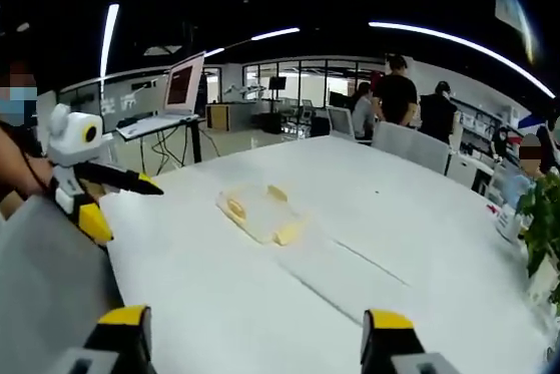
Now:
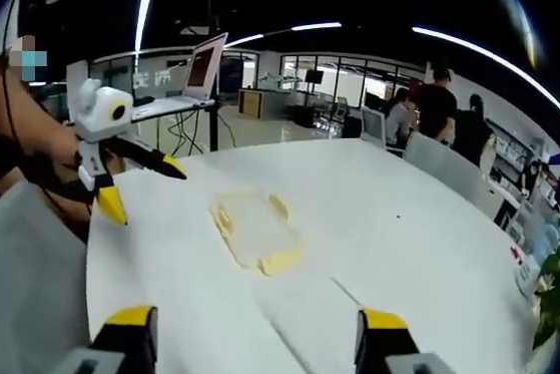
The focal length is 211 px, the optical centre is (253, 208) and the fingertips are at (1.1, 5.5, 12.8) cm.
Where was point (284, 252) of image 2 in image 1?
[292, 226]
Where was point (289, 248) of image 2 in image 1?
[295, 222]
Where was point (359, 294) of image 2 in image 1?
[361, 250]
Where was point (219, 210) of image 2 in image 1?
[230, 202]
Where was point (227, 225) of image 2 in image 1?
[241, 213]
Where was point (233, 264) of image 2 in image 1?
[253, 243]
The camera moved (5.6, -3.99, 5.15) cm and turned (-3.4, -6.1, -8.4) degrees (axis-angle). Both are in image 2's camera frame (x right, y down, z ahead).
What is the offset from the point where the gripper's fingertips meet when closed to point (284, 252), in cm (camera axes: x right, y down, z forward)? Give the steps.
In image 1: (292, 226)
Lens distortion: small
Without the rotation = (292, 226) rotated by (3.4, 6.1, 8.4) degrees = (313, 221)
Parallax in y = 221 - 252 = -31 px
Pixels from centre = 221 - 208 = 13 px
Depth = (focal length × move down - pixels from centre × move ahead) / parallax = (211 × (-3.99) - 13 × 5.15) / (-31) = (-841.89 - 66.95) / (-31) = -908.84 / (-31) = 29.3 cm
Right of the camera ≈ 4.4 cm
Down from the camera ≈ 6.4 cm
Offset = (right, down, depth) - fingertips = (4.4, 6.4, 29.3) - (1.1, 5.5, 12.8) = (3.3, 0.9, 16.5) cm
Between the fingers? no
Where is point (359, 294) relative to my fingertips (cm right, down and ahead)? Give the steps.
In image 1: (361, 250)
Lens distortion: too large to triangulate
Depth by eye ≈ 24.3 cm
Right of the camera ≈ 14.3 cm
Down from the camera ≈ 11.7 cm
Offset = (right, down, depth) - fingertips = (14.3, 11.7, 24.3) - (1.1, 5.5, 12.8) = (13.2, 6.2, 11.5) cm
Between the fingers? no
